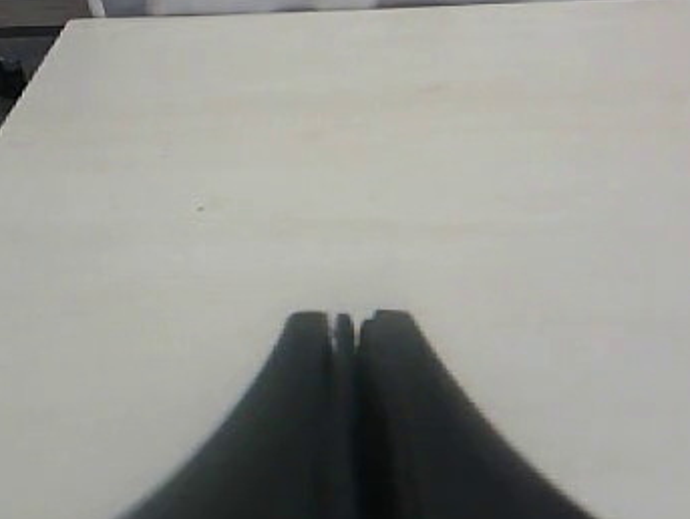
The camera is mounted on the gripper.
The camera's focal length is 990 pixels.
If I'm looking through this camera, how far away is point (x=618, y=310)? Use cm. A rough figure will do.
around 42 cm
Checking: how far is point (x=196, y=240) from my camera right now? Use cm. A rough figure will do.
around 48 cm
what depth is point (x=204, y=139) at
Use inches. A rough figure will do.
around 22 in
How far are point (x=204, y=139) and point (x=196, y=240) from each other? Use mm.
around 98 mm
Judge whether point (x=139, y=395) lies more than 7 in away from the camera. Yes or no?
yes
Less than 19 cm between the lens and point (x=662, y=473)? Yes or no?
no
